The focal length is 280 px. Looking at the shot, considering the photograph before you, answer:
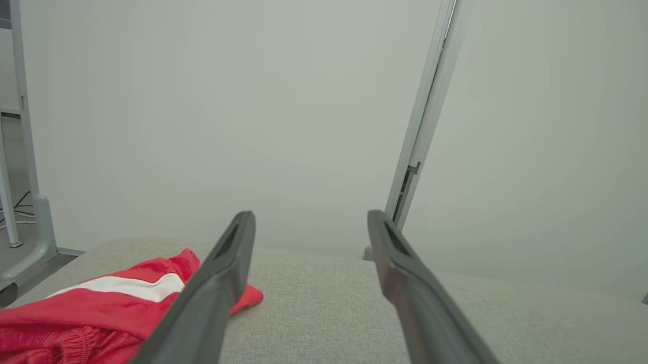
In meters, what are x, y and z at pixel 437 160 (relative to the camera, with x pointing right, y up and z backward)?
(0.300, 0.055, -0.760)

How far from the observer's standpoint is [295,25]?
0.657m

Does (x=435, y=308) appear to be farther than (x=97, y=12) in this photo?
No

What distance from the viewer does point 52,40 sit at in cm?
63.0

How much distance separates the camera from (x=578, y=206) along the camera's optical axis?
0.807 m

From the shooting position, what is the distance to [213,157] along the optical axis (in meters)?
0.729

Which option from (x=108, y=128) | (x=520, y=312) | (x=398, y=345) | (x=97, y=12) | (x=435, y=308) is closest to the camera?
(x=435, y=308)

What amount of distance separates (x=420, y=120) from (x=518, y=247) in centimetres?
49.9

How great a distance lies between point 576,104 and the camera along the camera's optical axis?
729mm

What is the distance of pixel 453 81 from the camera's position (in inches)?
27.87

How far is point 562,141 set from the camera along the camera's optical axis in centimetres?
75.4

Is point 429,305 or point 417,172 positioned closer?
point 429,305

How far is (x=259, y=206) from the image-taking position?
768mm

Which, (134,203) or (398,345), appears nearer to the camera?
(398,345)

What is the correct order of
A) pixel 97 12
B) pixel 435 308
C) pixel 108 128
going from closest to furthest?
pixel 435 308 < pixel 97 12 < pixel 108 128

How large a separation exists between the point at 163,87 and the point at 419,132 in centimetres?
64.2

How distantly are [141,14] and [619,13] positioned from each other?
112.9 cm

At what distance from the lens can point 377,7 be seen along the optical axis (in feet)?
2.153

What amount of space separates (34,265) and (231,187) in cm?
62.8

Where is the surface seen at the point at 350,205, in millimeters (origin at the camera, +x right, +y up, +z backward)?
(72, -66, -784)

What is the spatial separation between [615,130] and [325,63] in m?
0.797

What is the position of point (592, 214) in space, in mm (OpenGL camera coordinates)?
(789, -94, -814)

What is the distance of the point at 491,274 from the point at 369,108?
0.637 meters
